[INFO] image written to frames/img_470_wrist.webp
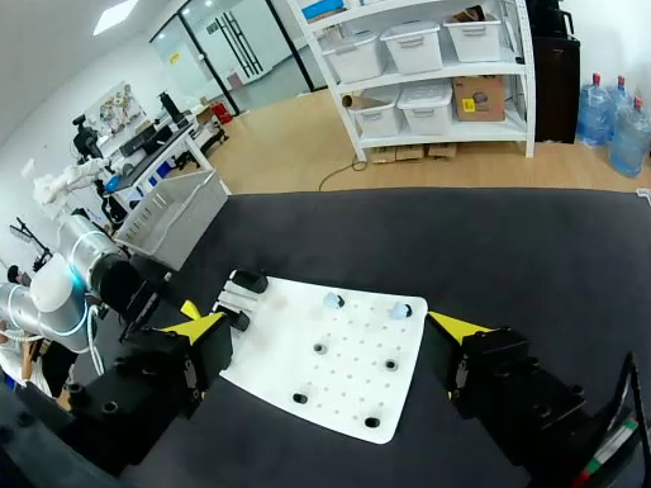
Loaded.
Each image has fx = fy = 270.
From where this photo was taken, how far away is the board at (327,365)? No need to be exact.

That's 0.3 m.

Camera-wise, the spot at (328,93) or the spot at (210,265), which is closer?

It's the spot at (210,265).

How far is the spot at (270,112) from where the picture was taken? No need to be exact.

Around 3.5 m.

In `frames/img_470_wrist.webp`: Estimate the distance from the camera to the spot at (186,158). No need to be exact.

It's about 3.4 m away.

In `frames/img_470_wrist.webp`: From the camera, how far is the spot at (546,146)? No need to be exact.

Roughly 1.2 m.

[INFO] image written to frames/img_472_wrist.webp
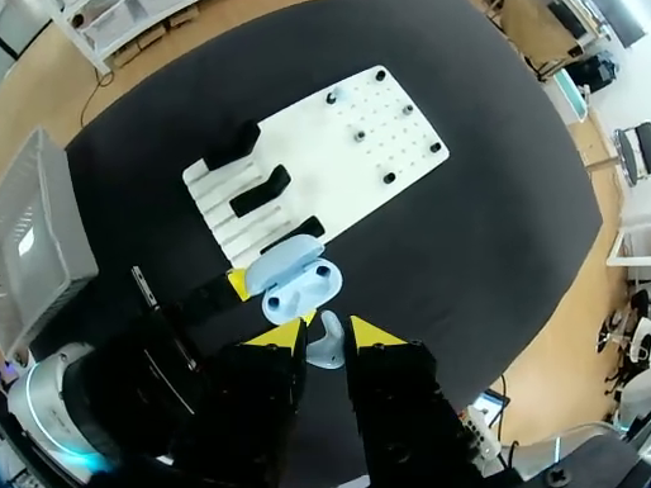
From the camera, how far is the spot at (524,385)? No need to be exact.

The camera is 0.9 m from the spot at (524,385).

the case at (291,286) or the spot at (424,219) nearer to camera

Going with the case at (291,286).

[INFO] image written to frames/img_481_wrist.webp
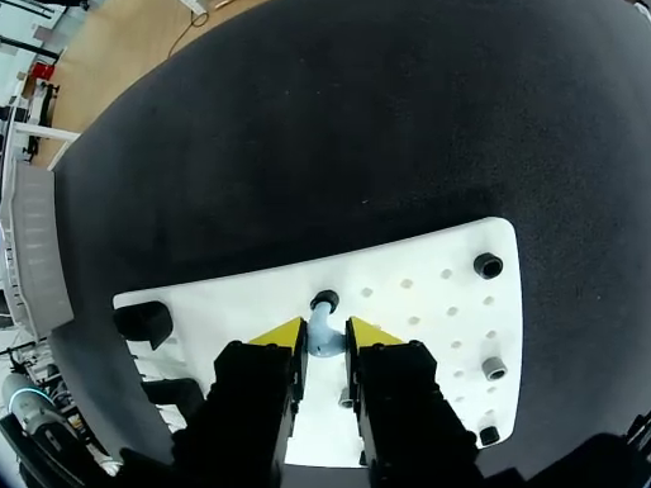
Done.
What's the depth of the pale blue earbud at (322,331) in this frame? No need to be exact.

It's roughly 0.1 m from the lens.

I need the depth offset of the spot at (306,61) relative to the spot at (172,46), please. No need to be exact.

Something like -0.9 m.

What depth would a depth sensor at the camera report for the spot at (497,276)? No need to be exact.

Maybe 0.1 m.

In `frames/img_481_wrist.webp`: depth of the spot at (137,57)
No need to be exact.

The spot at (137,57) sits about 1.1 m away.

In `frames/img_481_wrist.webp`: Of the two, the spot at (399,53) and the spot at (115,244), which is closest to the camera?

The spot at (399,53) is the nearer one.

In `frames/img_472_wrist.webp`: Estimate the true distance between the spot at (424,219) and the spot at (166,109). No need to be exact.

Around 0.4 m, point to point.

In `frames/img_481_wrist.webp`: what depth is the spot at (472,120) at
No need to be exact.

The depth is 0.1 m.

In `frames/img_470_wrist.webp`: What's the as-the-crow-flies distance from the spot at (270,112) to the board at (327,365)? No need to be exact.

I get 3.9 m.

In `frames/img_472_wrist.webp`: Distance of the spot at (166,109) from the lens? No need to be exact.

0.3 m or so.

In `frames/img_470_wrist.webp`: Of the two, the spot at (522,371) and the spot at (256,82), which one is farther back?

The spot at (256,82), by depth.

